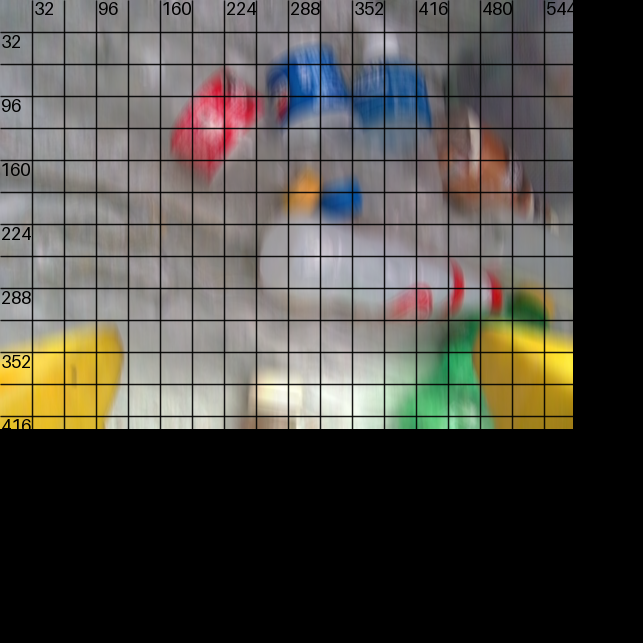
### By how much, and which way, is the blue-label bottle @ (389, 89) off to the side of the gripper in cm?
7.0cm to the right

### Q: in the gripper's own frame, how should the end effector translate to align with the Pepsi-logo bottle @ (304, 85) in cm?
0.6cm to the right / 4.9cm up

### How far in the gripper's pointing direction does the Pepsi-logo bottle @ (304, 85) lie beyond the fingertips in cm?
18.4cm

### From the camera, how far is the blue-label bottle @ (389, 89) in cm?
26.0cm

